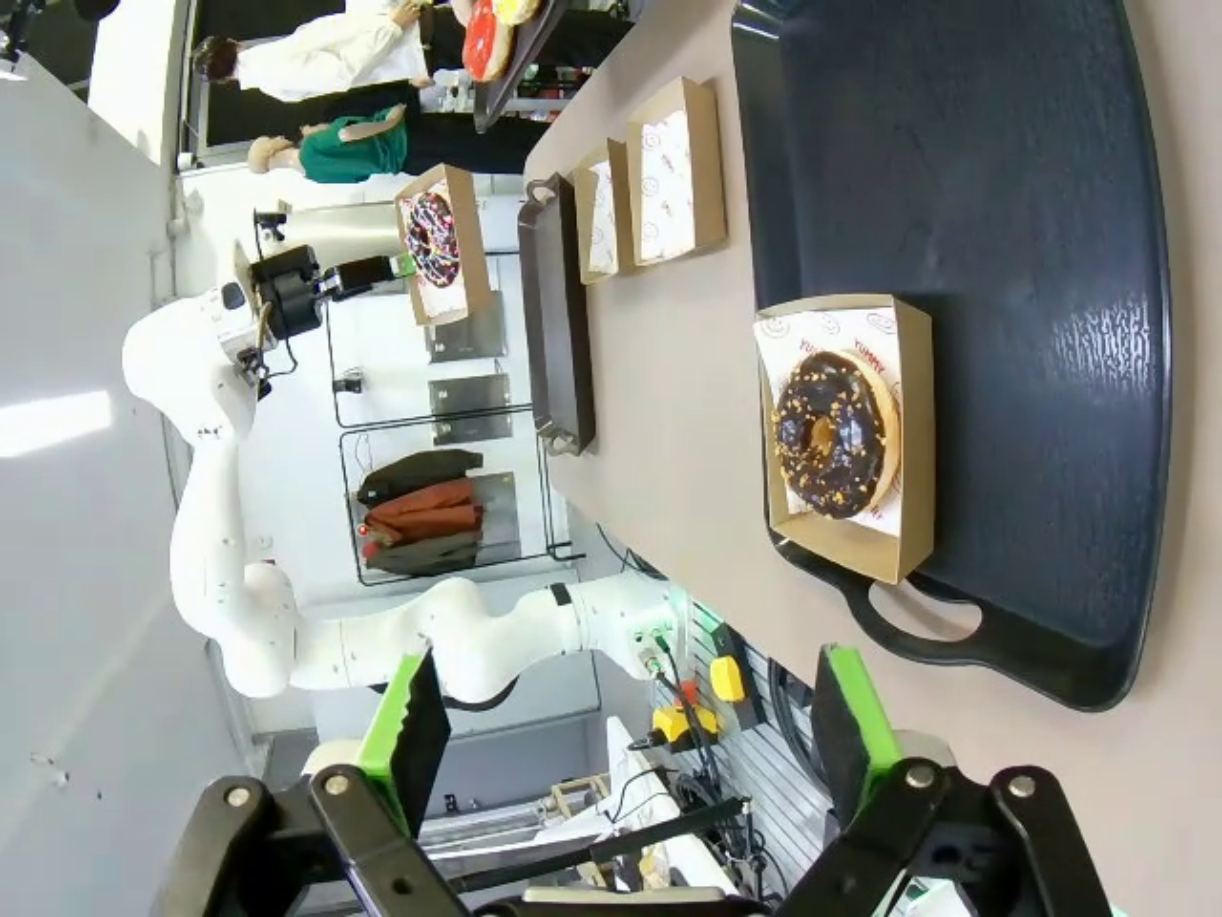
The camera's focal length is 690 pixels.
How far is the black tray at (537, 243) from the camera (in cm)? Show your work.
Actual span ≈ 41.1 cm
Edge pixels: (545, 183), (567, 453)
Span in the image = √((567 − 545)² + (453 − 183)²) = 271 px
Depth = focal length × actual span / span in the image = 690 × 41.1 / 271 = 104.6 cm
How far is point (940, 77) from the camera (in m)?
0.276
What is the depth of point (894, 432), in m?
0.330
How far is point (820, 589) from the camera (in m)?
0.465
